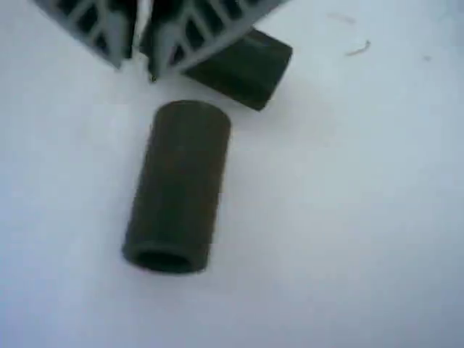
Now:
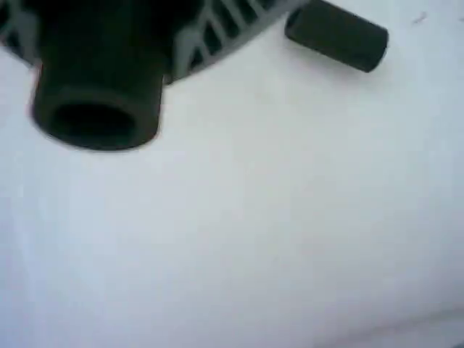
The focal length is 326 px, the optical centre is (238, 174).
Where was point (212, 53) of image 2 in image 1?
on the gripper
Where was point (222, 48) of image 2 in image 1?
on the gripper
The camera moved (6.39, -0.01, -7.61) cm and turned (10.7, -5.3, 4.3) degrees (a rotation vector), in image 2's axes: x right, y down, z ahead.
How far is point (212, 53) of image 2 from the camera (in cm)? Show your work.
In image 1: it moves with the camera, so can't triangulate
Depth by eye ≈ 8.4 cm
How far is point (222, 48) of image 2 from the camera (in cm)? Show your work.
In image 1: it moves with the camera, so can't triangulate
Depth by eye ≈ 8.2 cm
